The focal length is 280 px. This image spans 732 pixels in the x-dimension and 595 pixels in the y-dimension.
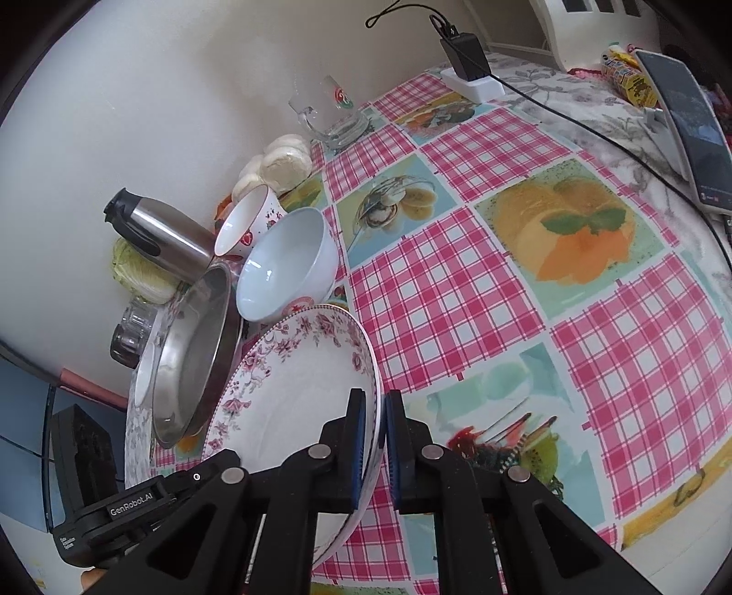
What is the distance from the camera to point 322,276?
20.6 centimetres

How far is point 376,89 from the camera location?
447mm

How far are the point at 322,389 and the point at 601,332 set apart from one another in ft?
0.58

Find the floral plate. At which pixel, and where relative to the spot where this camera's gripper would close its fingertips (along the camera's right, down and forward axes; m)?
(293, 403), offset (-0.056, 0.020, 0.058)

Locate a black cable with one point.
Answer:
[594, 133]

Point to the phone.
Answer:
(686, 119)

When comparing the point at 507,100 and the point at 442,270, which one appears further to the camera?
the point at 507,100

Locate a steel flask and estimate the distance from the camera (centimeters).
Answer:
[160,238], 42.0 centimeters

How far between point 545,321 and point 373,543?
17.9cm

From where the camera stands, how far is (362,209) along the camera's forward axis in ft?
0.93

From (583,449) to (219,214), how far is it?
0.66 meters

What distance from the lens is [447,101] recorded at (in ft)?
0.97

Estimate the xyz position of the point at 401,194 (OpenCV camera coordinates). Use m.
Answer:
(0.031, -0.129, 0.260)

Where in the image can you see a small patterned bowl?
(247, 224)

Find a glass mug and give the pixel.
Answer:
[333, 114]

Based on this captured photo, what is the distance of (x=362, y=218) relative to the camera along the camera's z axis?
10.91 inches

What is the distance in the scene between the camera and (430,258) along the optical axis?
0.21 meters

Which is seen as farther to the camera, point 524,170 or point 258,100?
point 258,100

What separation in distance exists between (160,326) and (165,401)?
41.1cm

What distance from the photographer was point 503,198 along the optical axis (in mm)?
194

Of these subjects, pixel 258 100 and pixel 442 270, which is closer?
pixel 442 270

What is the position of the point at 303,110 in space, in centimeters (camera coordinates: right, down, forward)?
(-9.8, -30.6, 31.3)

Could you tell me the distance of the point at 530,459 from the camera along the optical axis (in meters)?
0.12
